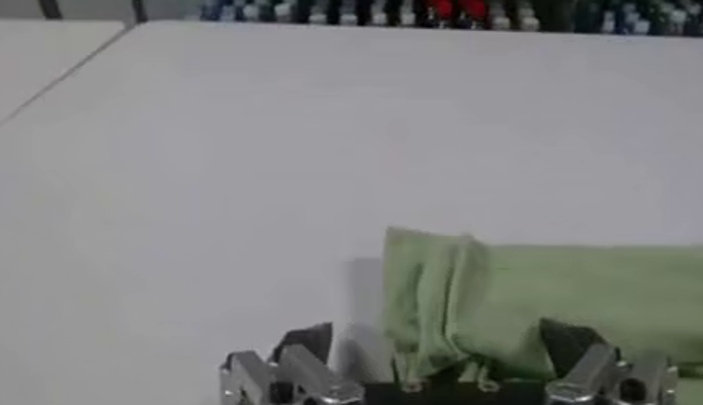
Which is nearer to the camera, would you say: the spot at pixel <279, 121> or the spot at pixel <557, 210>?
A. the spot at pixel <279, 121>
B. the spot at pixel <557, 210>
B
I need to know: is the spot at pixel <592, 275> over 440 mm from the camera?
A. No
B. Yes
A
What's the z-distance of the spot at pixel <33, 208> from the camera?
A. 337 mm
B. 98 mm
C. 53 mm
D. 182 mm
A
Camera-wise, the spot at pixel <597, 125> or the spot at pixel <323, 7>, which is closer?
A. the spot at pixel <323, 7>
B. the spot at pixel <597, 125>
B
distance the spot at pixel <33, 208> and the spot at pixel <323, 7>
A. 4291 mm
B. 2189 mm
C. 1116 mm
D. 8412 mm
C
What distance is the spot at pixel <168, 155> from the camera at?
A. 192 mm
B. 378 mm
B
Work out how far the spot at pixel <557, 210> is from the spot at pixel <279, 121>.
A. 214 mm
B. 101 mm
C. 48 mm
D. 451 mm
A
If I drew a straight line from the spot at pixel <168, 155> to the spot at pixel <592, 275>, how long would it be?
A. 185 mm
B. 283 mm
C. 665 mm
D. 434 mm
B
